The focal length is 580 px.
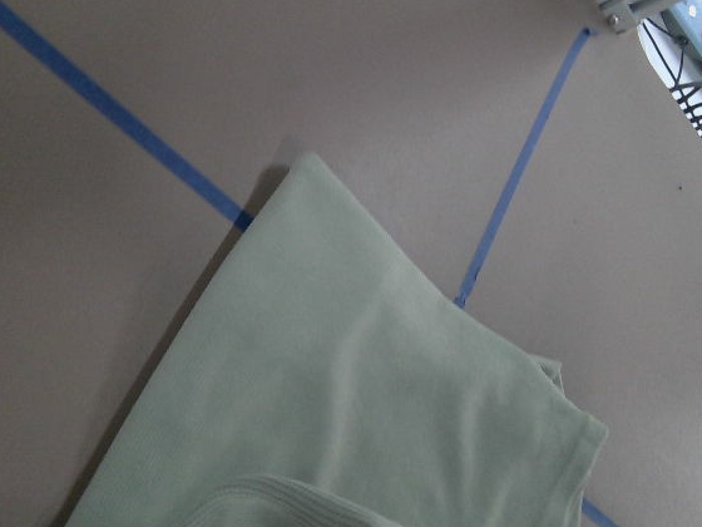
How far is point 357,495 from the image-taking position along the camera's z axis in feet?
1.098

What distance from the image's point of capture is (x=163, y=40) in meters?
0.306

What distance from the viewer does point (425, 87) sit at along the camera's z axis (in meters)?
0.407

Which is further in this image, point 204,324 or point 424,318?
point 424,318

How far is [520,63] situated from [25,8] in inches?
13.77

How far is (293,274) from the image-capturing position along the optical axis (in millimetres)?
328

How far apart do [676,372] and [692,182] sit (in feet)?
0.646

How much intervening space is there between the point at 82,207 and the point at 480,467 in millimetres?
291

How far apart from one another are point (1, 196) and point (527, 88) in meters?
0.379

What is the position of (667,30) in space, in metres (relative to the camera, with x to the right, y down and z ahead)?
(0.418, -0.307, 0.773)

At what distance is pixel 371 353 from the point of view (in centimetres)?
35.2

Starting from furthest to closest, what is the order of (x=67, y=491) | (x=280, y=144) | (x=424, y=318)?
1. (x=424, y=318)
2. (x=280, y=144)
3. (x=67, y=491)

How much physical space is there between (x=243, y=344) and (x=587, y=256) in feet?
1.027

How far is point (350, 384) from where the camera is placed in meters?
0.340

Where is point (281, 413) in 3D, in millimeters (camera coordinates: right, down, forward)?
(-37, 80, 312)

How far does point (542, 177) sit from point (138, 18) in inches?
12.37

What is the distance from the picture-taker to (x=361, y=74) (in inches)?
14.85

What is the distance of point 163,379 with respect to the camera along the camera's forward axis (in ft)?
0.930

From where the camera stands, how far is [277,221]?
0.325 metres

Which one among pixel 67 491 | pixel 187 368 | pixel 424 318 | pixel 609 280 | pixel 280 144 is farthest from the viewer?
pixel 609 280

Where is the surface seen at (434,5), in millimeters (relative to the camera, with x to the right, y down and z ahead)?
(60, -185, 420)

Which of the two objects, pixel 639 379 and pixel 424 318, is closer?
pixel 424 318

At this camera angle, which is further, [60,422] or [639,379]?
[639,379]
